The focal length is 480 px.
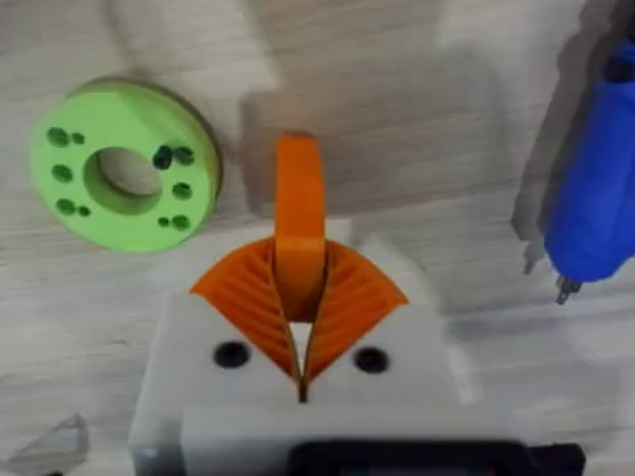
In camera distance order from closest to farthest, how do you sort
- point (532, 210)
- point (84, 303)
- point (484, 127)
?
point (484, 127) → point (532, 210) → point (84, 303)

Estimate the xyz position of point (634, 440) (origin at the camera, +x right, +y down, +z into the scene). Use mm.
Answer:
(251, 161, 401)

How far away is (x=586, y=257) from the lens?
0.241m

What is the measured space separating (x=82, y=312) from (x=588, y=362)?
343 mm

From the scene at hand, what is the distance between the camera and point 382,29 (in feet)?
0.707

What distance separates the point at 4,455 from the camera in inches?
15.35

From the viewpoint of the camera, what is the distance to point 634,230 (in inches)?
9.02

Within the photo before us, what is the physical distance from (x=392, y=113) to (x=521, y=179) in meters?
0.081

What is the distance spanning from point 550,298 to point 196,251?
22.0 centimetres

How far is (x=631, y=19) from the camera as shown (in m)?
0.200

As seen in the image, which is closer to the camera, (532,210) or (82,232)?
(82,232)

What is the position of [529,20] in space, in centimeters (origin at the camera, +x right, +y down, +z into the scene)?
(9.3, -9.6, 21.7)

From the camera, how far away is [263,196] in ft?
0.857

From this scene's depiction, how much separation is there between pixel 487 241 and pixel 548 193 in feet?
0.133

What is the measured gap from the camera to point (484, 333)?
32.7 centimetres

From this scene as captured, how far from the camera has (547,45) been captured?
22.3 centimetres

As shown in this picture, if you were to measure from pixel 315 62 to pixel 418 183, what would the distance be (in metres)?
0.084

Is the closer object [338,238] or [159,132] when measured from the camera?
[159,132]

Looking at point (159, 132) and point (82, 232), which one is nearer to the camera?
point (159, 132)

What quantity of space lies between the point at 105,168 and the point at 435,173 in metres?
0.173

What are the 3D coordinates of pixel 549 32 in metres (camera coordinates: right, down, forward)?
(0.103, -0.091, 0.220)

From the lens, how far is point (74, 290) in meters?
0.293

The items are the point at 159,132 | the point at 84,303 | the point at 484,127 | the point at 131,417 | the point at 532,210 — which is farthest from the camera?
the point at 131,417
